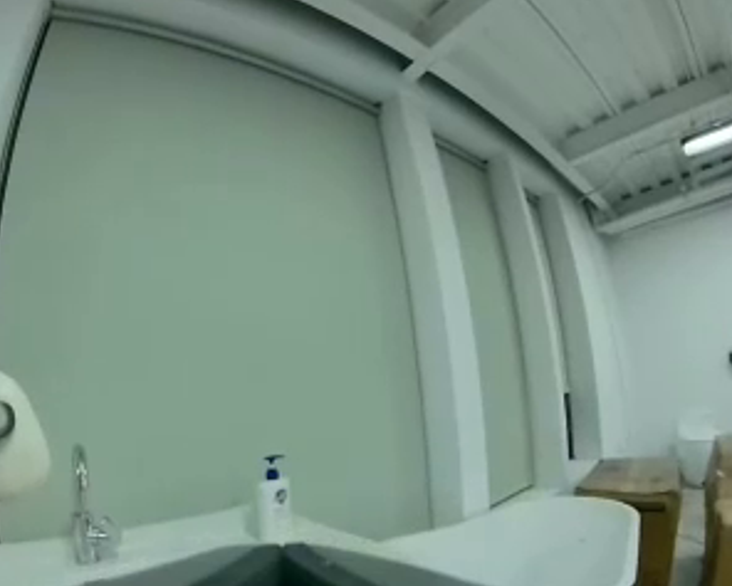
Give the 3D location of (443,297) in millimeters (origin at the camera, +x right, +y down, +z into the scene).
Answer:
(341, 18, 1669)

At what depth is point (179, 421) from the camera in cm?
90.4

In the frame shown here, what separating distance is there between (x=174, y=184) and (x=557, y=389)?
2.366m

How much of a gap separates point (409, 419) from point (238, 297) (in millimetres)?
897

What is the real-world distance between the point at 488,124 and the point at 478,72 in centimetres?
40.0

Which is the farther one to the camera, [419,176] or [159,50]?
[419,176]

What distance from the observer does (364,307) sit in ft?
5.100

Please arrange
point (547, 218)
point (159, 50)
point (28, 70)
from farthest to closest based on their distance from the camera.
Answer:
point (547, 218) > point (159, 50) > point (28, 70)

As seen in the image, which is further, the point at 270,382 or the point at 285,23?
the point at 285,23

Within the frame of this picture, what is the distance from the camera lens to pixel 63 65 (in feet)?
3.139

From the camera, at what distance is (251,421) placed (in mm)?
1059

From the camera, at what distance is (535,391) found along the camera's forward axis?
2.350 meters

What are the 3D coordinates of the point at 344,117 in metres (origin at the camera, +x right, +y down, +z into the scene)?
(-0.083, -0.905, 1.889)

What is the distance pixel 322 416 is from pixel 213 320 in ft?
1.680

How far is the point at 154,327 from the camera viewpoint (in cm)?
93.9

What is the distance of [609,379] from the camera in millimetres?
3240

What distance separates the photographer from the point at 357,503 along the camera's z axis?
4.107 feet

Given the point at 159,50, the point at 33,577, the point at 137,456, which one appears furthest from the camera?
the point at 159,50

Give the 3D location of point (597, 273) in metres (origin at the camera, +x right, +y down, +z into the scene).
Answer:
(2.371, -0.255, 3.729)

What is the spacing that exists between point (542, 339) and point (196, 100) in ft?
7.613

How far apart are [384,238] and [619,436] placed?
10.421 feet

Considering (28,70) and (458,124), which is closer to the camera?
(28,70)

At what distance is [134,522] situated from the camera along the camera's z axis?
72.5 centimetres
